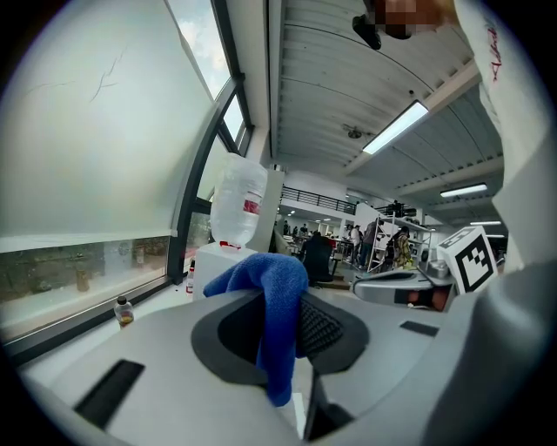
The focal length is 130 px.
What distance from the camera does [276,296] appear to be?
3.48 inches

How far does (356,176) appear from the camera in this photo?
308.3 cm

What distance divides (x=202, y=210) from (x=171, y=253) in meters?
0.503

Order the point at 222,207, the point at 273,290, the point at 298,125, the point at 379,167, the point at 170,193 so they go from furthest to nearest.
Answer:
the point at 379,167
the point at 298,125
the point at 170,193
the point at 222,207
the point at 273,290

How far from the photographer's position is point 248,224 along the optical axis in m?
0.626

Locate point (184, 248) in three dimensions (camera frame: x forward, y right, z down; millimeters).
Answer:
(916, -750, 213)

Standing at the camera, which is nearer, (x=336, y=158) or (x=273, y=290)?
(x=273, y=290)

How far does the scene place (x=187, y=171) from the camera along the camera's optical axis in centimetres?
87.2

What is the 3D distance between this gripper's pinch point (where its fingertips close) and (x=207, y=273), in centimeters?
58.5

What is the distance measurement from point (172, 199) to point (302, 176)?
4249 mm

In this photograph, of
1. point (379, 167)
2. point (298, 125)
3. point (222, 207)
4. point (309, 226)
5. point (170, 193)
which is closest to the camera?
point (222, 207)

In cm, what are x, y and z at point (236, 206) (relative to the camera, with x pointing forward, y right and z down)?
(57.7, -19.1, -7.4)

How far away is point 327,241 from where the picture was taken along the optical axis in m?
2.390

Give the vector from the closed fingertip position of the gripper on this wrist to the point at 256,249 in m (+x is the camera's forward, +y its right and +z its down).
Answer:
(1.687, -0.317, 0.329)

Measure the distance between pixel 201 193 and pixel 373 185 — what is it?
156.48 inches

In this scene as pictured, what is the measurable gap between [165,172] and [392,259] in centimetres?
369.1

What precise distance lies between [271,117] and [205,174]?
55.06 inches

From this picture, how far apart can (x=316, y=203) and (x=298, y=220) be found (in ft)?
2.791

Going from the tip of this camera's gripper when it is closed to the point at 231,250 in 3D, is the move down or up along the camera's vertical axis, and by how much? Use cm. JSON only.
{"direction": "down", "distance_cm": 8.7}

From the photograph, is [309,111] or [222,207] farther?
[309,111]

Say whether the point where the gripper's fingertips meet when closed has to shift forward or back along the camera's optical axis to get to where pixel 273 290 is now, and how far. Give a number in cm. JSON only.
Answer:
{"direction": "back", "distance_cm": 2.1}

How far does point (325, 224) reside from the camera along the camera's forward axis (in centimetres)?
446.0

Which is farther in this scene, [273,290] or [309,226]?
[309,226]

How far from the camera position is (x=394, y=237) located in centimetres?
227.2

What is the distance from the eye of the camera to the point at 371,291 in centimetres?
14.6

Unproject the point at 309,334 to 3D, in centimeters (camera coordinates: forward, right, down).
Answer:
(7.3, 2.1, 7.8)

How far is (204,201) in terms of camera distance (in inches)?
45.82
